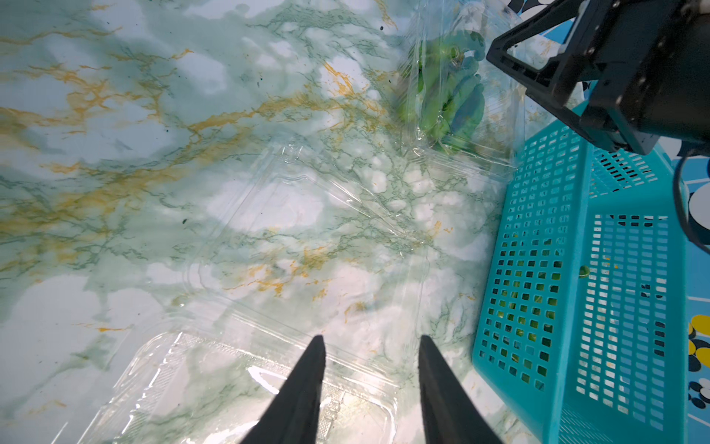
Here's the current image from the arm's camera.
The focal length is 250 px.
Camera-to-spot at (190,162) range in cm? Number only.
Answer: 17.9
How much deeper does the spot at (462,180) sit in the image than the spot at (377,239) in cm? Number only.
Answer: 5.6
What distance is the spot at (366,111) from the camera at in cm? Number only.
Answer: 24.8
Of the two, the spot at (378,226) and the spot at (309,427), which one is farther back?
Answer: spot at (378,226)
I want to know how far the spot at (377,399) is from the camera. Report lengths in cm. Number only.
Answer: 22.6
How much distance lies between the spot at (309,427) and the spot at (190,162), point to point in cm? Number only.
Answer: 17.7
